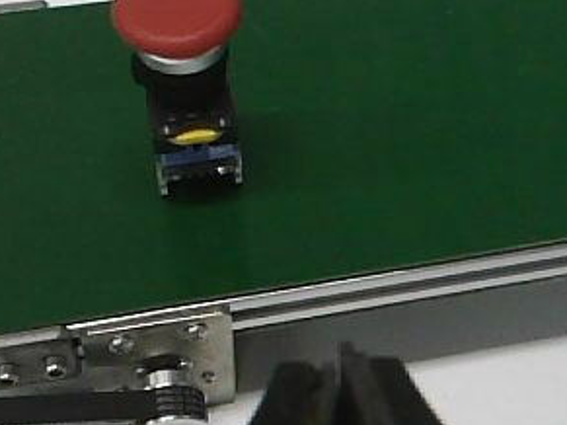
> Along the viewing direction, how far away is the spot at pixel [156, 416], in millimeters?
317 mm
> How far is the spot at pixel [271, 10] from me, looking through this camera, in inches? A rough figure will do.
16 in
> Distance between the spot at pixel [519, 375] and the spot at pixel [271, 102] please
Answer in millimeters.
143 mm
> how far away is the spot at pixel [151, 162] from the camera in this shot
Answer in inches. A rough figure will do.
14 in
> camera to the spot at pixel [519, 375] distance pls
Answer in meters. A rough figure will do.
0.37 m
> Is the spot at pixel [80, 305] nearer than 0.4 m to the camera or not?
Yes
